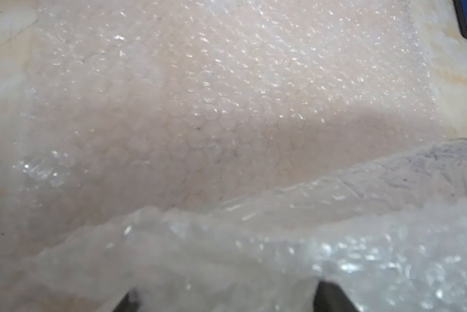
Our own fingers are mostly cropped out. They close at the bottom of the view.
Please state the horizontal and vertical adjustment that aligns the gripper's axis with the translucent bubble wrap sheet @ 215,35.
0.009 metres left, 0.044 metres up
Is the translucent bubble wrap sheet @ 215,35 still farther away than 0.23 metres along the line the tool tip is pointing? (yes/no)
no
